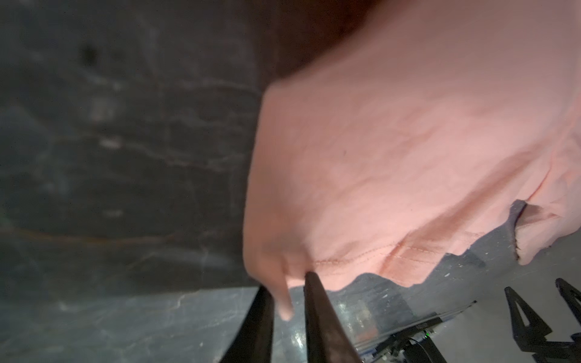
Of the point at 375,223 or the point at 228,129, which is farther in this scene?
the point at 375,223

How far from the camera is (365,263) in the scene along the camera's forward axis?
10.8 cm

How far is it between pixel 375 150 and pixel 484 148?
48 mm

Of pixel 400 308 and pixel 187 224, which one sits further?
pixel 400 308

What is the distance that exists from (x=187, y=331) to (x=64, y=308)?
5.2 cm

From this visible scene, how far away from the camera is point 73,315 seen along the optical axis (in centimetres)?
6.6

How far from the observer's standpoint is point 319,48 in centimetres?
4.4

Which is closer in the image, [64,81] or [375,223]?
[64,81]

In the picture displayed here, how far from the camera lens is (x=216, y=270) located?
0.078 metres

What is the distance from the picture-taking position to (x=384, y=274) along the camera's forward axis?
0.402ft

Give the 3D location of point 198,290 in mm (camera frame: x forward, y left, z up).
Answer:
(81, 37, -44)

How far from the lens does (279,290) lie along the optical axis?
0.082 meters

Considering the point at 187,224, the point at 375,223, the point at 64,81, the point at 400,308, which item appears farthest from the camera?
the point at 400,308

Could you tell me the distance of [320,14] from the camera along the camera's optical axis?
4.0 cm

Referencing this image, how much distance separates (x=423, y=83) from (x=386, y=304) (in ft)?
0.715

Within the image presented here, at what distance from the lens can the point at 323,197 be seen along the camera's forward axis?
2.63 inches

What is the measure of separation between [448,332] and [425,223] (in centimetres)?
78.7

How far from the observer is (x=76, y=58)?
3.3cm

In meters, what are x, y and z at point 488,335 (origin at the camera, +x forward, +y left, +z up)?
(0.548, -0.536, -0.409)

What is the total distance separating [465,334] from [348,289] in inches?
29.11

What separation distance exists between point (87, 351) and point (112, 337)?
0.035 feet

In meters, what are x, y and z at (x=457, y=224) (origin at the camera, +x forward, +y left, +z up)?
(0.108, -0.089, -0.025)

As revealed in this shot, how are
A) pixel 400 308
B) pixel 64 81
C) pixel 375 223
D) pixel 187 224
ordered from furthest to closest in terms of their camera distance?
pixel 400 308 → pixel 375 223 → pixel 187 224 → pixel 64 81
